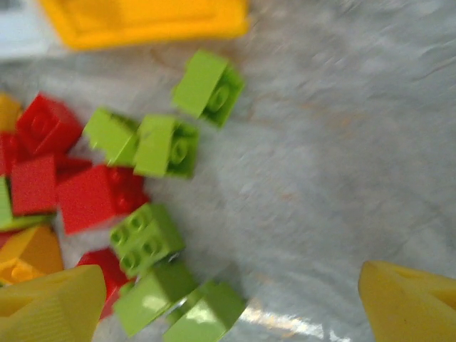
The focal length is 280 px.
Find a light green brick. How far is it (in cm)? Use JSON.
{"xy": [168, 140], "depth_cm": 14.4}
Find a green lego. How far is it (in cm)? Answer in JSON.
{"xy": [208, 92], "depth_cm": 13.8}
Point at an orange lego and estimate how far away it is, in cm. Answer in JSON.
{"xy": [30, 256], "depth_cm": 18.1}
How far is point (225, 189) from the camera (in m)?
0.164
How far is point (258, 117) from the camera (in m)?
0.162
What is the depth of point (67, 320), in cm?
7.4
